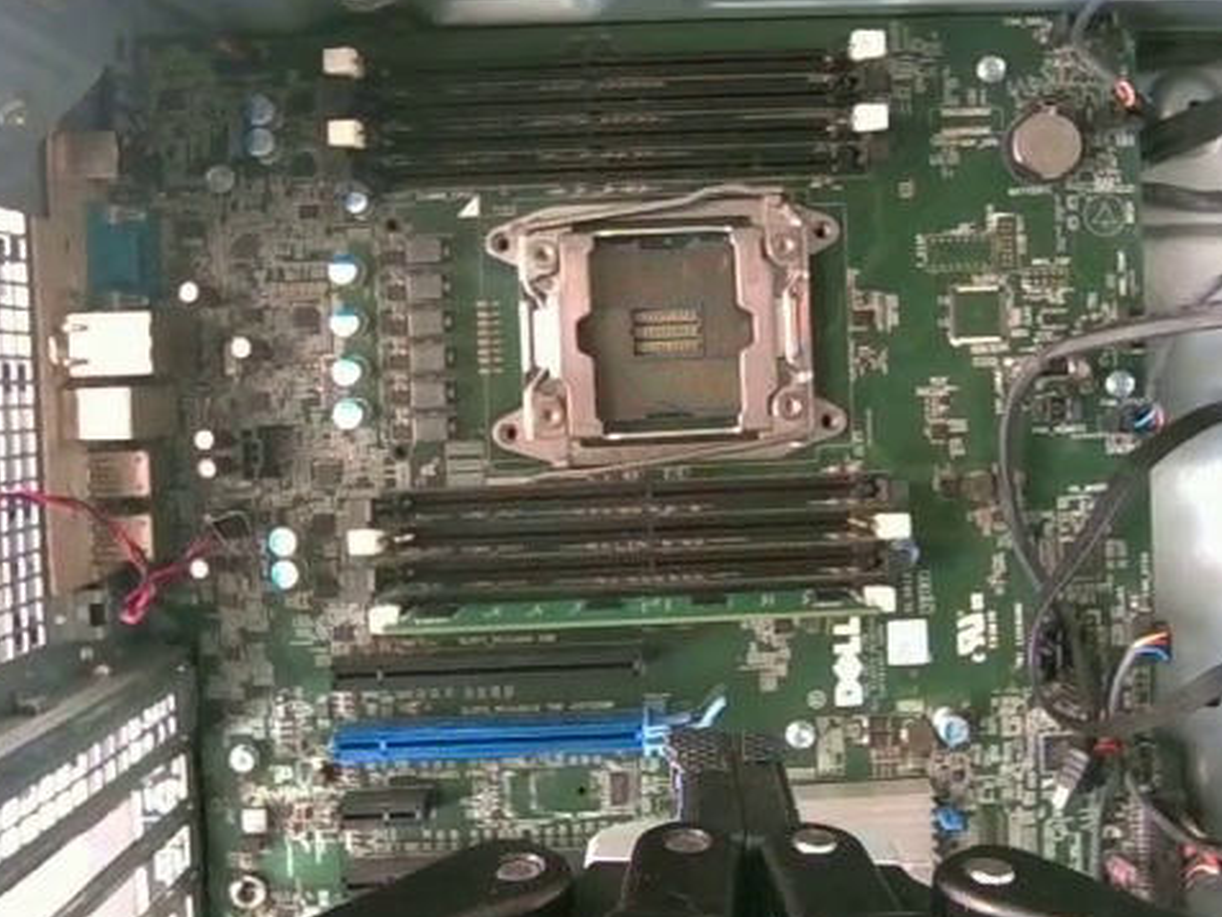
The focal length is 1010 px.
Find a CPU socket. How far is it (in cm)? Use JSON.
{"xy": [668, 350], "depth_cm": 29.7}
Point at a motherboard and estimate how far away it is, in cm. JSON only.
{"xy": [566, 378], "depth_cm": 29.1}
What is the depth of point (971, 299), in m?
0.30
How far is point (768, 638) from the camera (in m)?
0.30
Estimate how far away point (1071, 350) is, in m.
0.27
